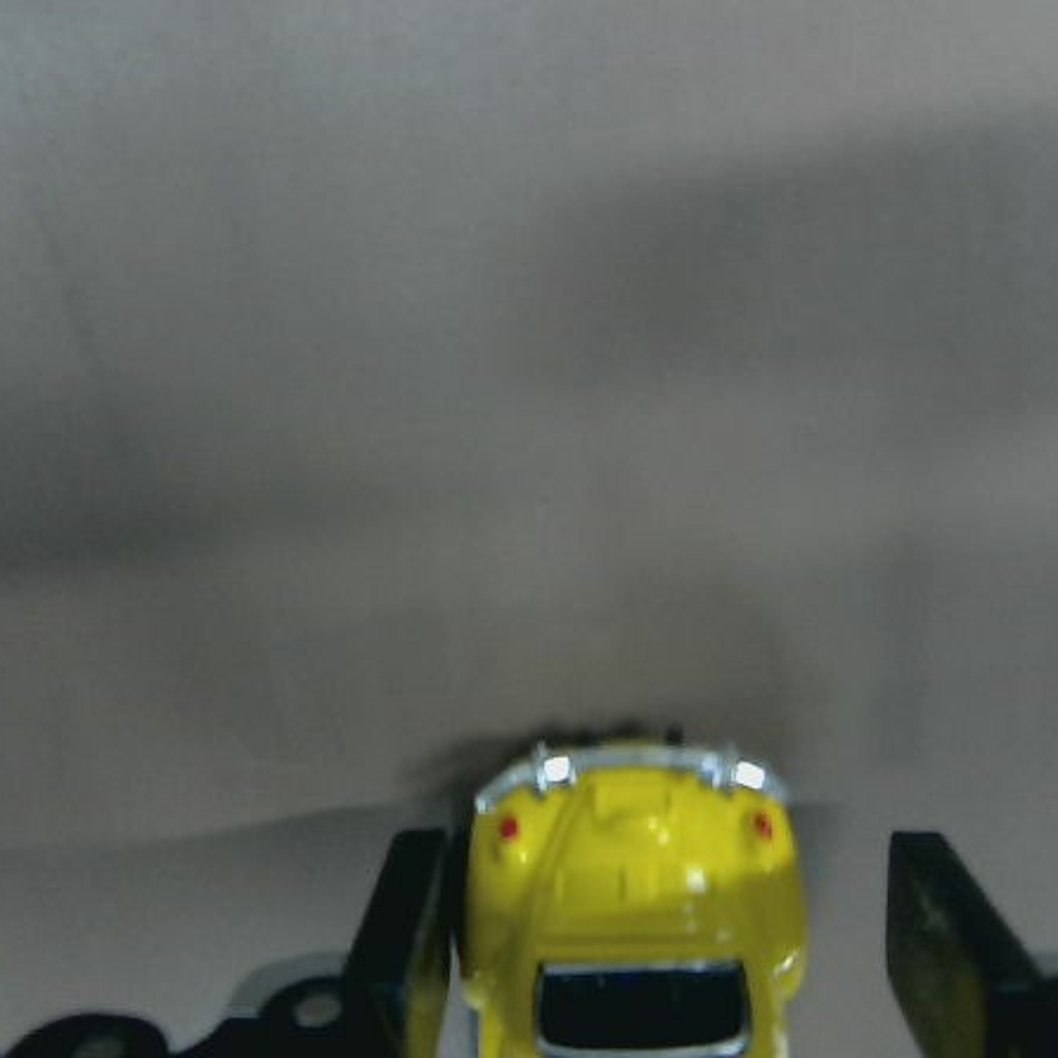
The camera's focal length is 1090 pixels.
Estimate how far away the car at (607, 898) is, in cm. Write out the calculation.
Physical span ≈ 4.7 cm
Endpoints: (465, 898), (803, 898)
Span in the image = 803 - 465 = 338 px
Distance = focal length · physical span / span in the image = 1090 · 4.7 / 338 = 15.2 cm
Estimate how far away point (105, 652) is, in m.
0.16
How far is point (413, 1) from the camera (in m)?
0.13
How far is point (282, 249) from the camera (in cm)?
14.2
